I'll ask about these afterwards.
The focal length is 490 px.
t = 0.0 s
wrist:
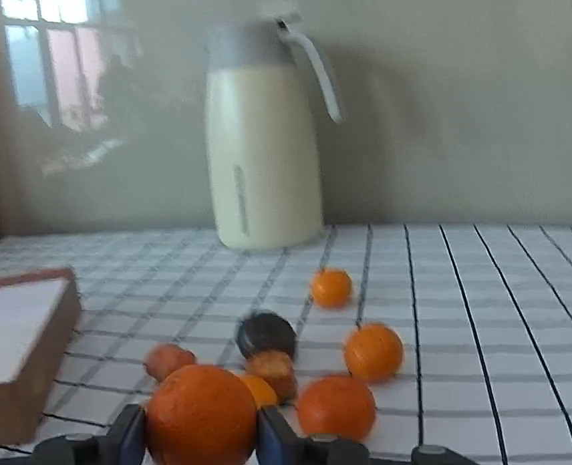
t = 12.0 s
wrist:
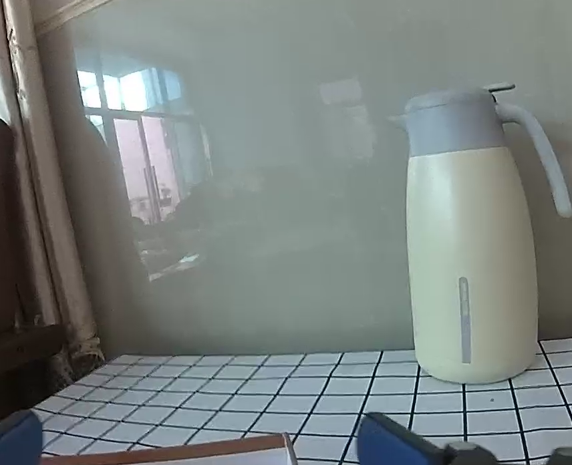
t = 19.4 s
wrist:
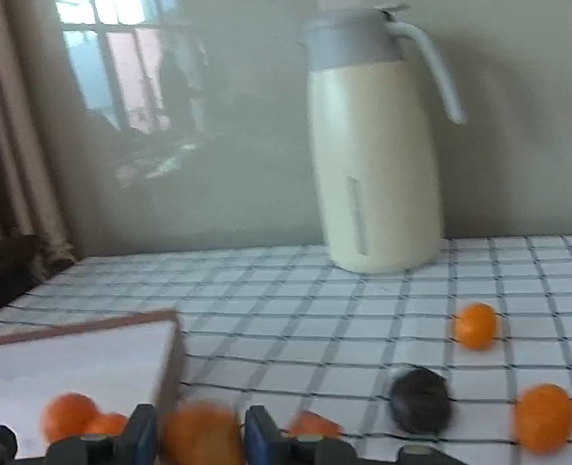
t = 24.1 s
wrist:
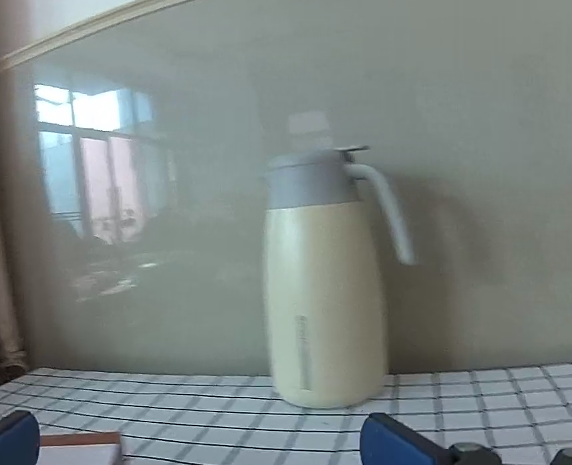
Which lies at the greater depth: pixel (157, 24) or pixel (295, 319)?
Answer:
Pixel (157, 24).
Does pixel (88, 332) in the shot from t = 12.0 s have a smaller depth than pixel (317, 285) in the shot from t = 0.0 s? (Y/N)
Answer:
N.
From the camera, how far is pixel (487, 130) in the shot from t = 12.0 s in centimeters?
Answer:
Approximately 43.2 centimeters.
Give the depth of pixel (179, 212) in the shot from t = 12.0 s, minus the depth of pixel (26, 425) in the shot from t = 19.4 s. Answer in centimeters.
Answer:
35.0 centimeters.
